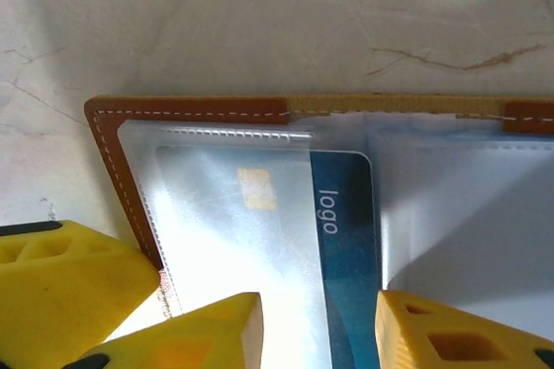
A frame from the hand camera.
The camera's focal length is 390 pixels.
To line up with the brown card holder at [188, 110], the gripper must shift left.
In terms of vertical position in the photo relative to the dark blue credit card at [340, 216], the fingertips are further down.
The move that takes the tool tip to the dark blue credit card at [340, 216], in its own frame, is 0.2 inches to the right, 1.0 inches up and 0.1 inches forward.
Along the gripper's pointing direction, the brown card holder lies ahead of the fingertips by 0.8 inches.
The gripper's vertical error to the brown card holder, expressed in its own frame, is 1.7 inches up.
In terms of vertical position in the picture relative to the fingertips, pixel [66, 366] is further down.
